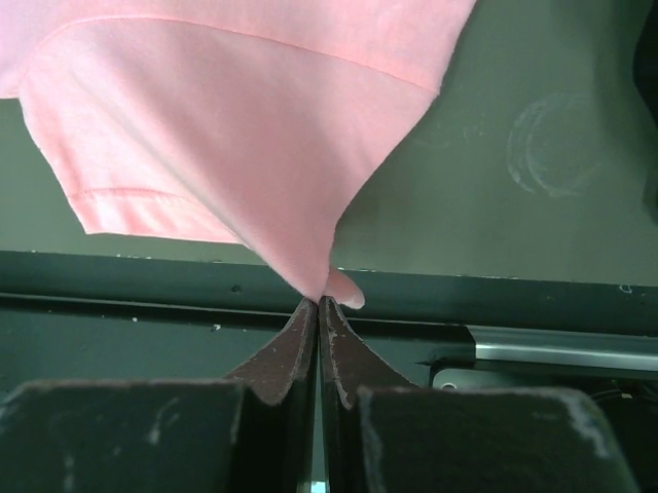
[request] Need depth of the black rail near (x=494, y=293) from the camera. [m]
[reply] around 0.229 m
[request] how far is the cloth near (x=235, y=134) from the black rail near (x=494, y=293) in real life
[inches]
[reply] around 6.4 in
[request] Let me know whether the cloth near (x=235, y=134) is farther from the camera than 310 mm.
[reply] no
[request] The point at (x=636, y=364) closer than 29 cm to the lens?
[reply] yes
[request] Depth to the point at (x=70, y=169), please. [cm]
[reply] around 20.8 cm
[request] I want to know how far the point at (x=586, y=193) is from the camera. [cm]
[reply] around 19.2 cm
